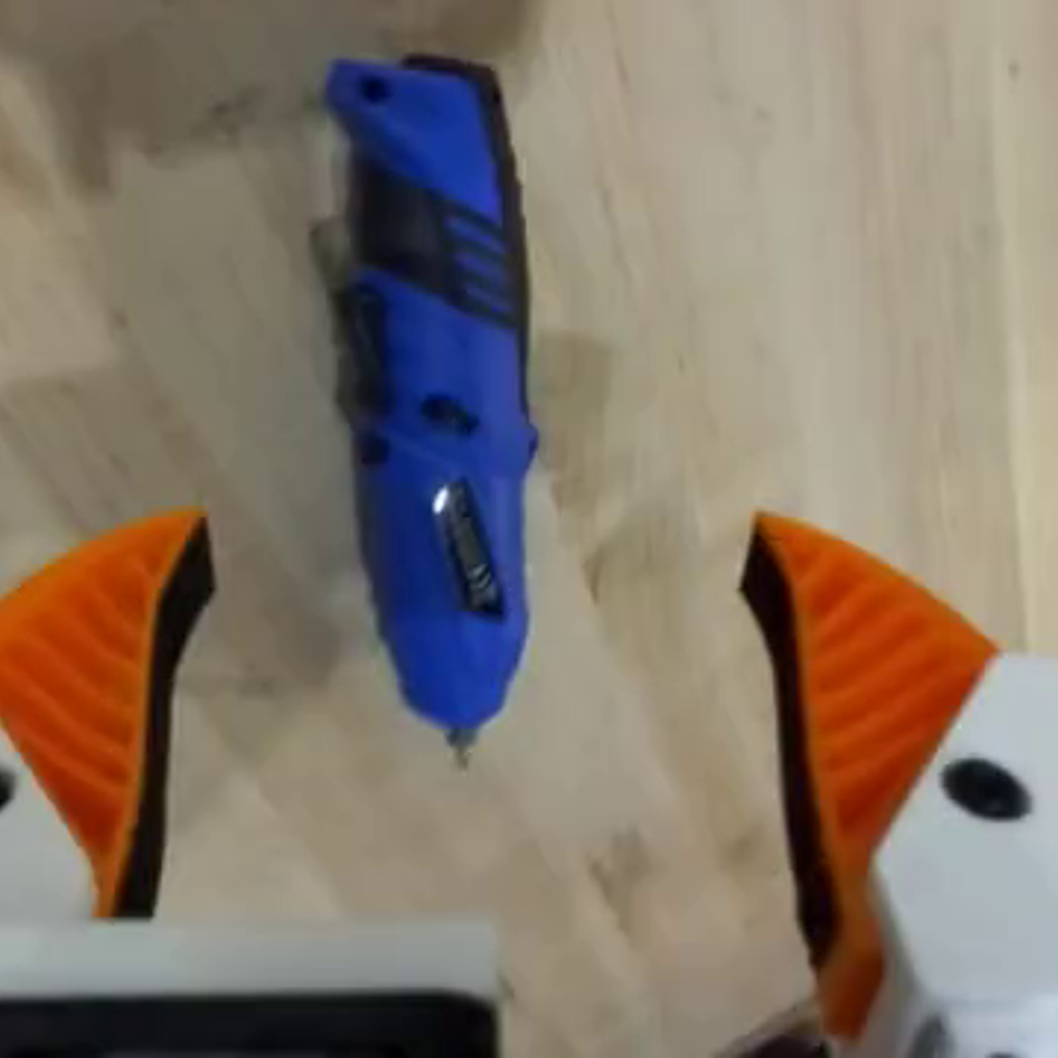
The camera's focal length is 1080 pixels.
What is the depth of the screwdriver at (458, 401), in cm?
30.3
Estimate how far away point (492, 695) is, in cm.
34.1
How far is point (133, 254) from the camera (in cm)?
28.2
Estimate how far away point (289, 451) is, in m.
0.325
